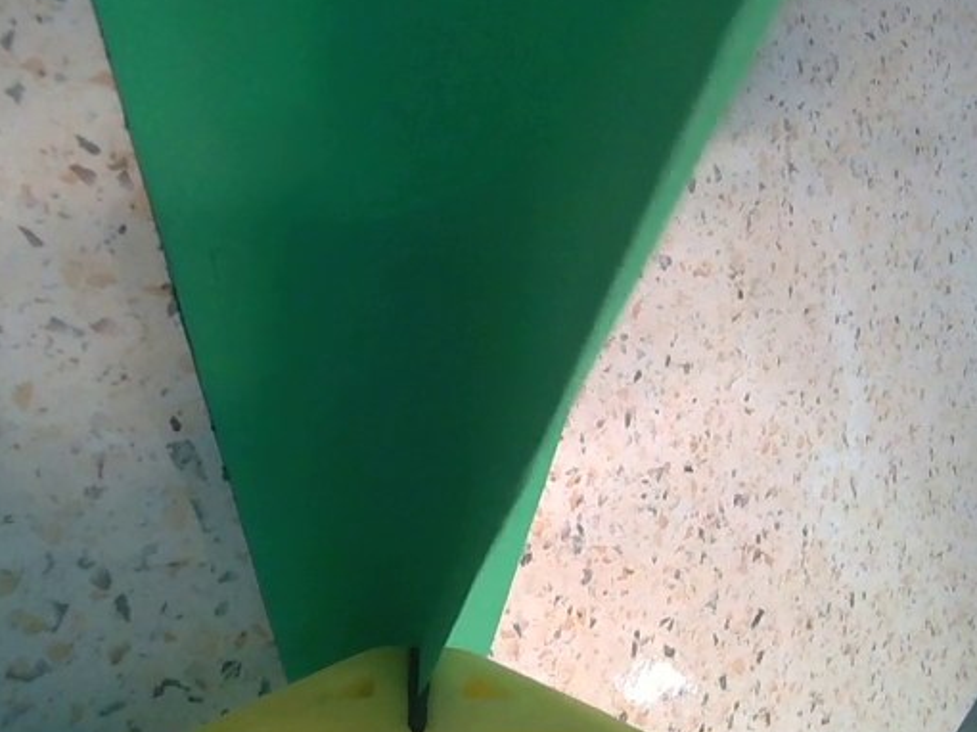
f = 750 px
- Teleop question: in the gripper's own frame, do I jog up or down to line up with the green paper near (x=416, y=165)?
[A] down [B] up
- B
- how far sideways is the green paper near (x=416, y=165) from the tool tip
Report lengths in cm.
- 0.1 cm to the left.
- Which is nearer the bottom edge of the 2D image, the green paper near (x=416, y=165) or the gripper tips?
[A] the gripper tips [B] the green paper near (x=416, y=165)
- A
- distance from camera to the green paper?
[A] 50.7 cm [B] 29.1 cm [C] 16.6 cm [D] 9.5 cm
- D
